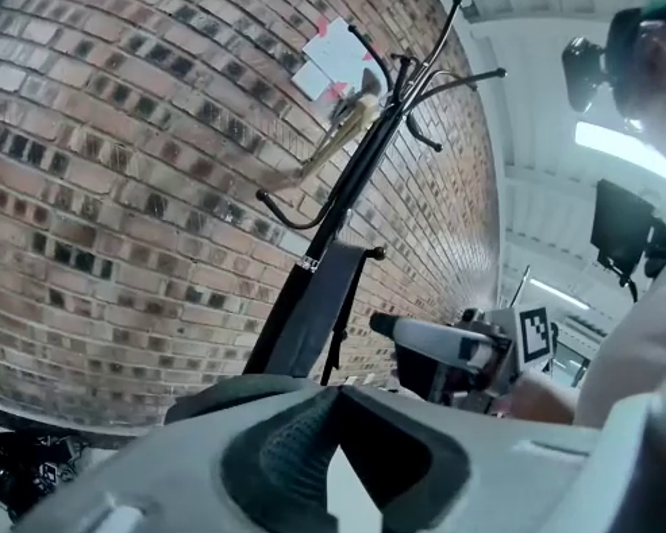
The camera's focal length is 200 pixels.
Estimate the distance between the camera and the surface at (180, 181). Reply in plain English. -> The distance from the camera to the surface at (180, 181) is 39.8 cm.
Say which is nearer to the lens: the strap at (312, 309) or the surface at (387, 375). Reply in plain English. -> Between the strap at (312, 309) and the surface at (387, 375), the one more in the foreground is the strap at (312, 309).
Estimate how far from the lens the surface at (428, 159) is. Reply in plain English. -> Seen from the camera, the surface at (428, 159) lies at a depth of 90.5 cm.
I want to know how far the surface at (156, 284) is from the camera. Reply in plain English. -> The z-distance from the camera to the surface at (156, 284) is 42.3 cm.
